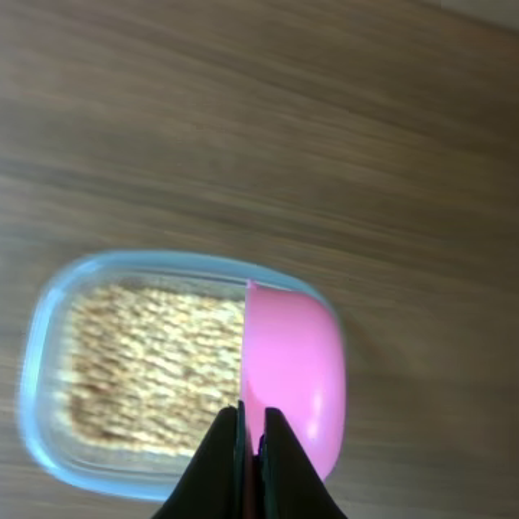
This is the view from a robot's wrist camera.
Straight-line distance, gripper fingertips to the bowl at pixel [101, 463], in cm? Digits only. 16.4
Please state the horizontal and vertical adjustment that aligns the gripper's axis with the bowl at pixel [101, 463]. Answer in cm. left by 7.4, then down by 11.4
